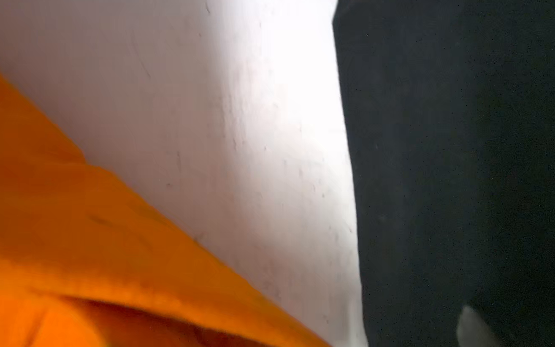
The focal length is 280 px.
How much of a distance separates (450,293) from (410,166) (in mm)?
48

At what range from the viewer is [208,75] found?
13.6 cm

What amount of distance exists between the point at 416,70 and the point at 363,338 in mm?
110

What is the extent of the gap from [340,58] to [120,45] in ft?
0.346

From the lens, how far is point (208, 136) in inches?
5.38

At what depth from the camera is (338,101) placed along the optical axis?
0.124m

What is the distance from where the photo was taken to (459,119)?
0.098 metres

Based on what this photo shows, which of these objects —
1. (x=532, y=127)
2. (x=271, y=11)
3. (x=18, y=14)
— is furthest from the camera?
(x=18, y=14)

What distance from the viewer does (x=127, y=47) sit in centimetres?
14.3

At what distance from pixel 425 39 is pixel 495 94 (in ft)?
0.105

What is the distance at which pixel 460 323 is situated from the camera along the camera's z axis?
0.295 feet

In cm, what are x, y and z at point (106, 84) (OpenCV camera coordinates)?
(-8.0, -4.0, 14.6)

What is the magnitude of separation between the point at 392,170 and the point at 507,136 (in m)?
0.043

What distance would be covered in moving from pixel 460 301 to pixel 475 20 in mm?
99

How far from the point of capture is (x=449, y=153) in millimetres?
99

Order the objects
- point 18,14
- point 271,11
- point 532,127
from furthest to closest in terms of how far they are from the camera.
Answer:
point 18,14, point 271,11, point 532,127

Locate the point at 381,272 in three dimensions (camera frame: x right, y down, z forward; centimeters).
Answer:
(4.3, 3.8, 11.4)

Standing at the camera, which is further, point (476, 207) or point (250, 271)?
point (250, 271)

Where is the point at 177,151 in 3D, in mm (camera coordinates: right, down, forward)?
(-45, -10, 140)

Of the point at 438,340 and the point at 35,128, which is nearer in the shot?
the point at 438,340

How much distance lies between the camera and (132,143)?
0.144 metres

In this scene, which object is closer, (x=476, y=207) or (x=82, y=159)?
(x=476, y=207)

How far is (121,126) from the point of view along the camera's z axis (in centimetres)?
14.5
